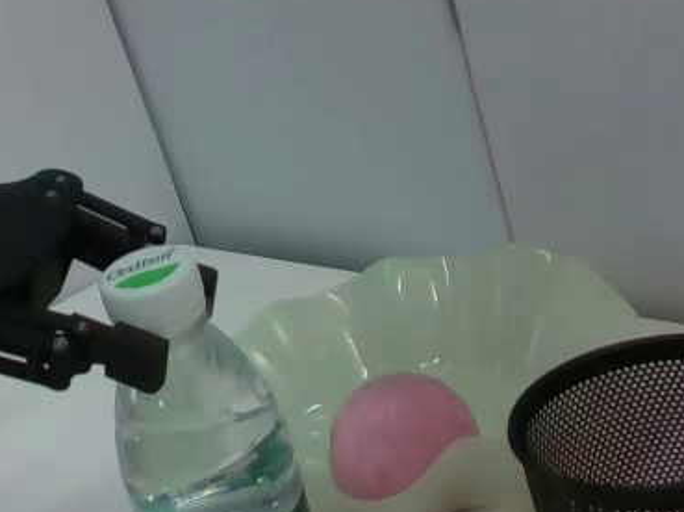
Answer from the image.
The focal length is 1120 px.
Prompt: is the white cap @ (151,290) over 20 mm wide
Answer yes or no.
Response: yes

